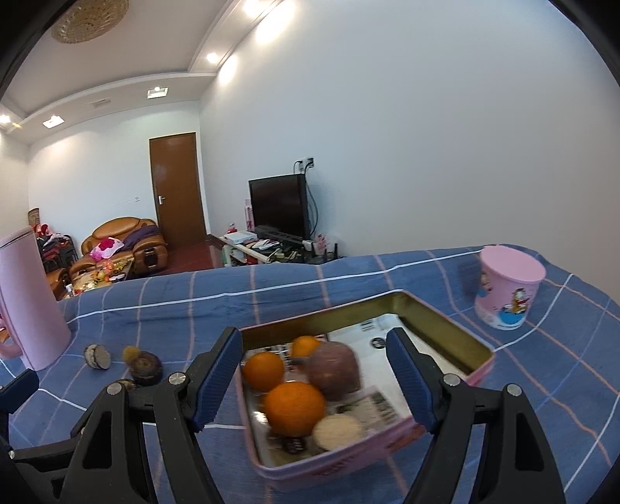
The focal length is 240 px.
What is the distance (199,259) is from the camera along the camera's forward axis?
10.306 ft

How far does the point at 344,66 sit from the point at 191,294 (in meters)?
1.513

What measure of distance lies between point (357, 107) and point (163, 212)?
3.677 meters

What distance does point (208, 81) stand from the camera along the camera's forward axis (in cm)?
266.6

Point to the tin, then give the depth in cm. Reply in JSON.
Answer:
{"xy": [481, 351], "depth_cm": 16.3}

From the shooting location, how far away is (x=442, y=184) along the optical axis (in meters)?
0.910

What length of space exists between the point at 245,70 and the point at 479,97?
7.878 feet

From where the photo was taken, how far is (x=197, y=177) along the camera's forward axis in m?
3.712

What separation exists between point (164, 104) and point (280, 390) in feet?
15.963

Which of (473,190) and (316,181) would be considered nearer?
(473,190)

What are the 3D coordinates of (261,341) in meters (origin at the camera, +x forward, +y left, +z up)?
(0.236, 0.053, -0.077)

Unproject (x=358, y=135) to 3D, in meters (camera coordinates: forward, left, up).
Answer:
(1.182, -0.258, 0.740)

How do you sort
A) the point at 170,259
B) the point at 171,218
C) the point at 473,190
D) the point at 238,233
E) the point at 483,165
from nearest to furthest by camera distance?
the point at 483,165
the point at 473,190
the point at 238,233
the point at 170,259
the point at 171,218

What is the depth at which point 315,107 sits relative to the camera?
1353 millimetres

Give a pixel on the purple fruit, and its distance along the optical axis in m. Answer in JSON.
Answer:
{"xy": [335, 370], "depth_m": 0.168}

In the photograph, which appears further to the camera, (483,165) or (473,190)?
(473,190)

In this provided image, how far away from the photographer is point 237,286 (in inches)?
11.92

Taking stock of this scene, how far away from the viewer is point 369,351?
24.3cm

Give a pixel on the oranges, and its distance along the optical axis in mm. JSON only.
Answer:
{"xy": [295, 407], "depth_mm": 145}

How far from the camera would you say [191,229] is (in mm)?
3880
